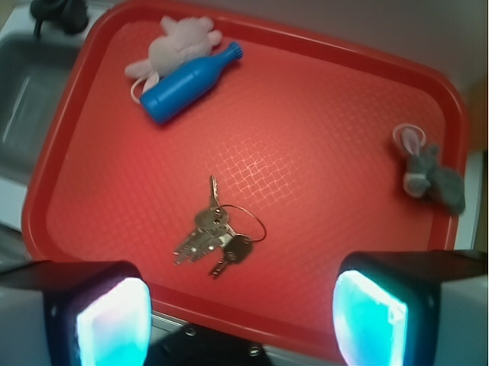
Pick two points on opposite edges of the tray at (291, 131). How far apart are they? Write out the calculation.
Real size: about 31.7 cm
Edges: (208, 326), (296, 29)
Size in pixels = sqrt((296 - 208)^2 + (326 - 29)^2) = 310 px
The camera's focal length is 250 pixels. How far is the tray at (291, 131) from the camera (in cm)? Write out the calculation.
Depth = focal length * real size / size in pixels = 250 * 31.7 / 310 = 25.6 cm
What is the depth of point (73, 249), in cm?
24.7
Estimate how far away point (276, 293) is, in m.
0.241
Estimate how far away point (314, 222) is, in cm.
24.9
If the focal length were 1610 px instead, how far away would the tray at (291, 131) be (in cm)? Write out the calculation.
Depth = focal length * real size / size in pixels = 1610 * 31.7 / 310 = 164.6 cm
